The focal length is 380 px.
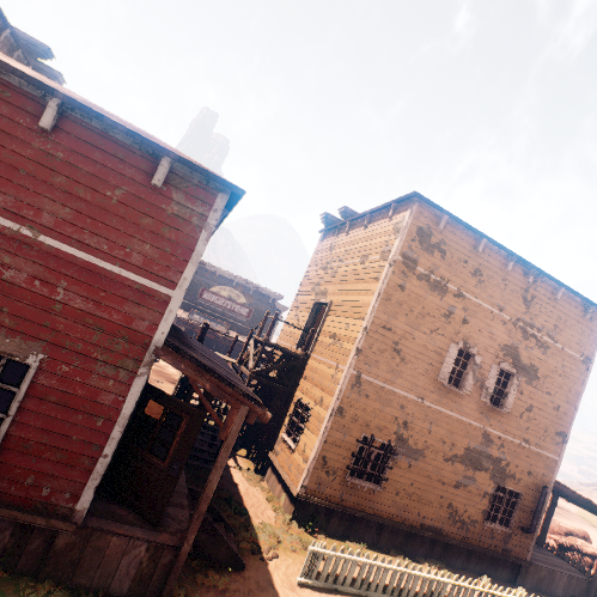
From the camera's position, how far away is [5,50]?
43.4 ft

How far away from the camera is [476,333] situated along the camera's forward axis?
13700 mm

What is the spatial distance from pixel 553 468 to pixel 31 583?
16.9 metres

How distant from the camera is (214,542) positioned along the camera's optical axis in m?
8.19

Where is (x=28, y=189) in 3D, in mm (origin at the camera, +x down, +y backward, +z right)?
(-1679, -5819, -4175)

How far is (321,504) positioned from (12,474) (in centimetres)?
862

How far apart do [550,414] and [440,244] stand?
816 centimetres

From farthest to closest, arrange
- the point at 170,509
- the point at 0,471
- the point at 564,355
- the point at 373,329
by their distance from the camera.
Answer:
the point at 564,355, the point at 373,329, the point at 170,509, the point at 0,471

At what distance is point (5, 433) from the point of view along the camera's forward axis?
574 cm

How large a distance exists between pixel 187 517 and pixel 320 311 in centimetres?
1058

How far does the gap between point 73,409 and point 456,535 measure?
13.5 metres

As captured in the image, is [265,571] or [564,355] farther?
[564,355]

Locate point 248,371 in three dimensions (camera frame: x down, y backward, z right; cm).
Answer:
(281, -1463, -193)

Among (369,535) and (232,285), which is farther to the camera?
(232,285)

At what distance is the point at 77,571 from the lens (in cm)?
607

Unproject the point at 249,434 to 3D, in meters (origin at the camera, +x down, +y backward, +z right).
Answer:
(6.38, -17.78, -2.30)

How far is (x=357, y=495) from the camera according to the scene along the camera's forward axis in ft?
40.1

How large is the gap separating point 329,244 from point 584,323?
429 inches

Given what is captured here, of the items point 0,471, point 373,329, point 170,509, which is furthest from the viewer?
point 373,329

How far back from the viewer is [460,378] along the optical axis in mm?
13611

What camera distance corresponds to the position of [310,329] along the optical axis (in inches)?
602

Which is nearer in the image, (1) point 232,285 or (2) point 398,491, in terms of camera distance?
(2) point 398,491

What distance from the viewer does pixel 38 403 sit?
5.88 meters
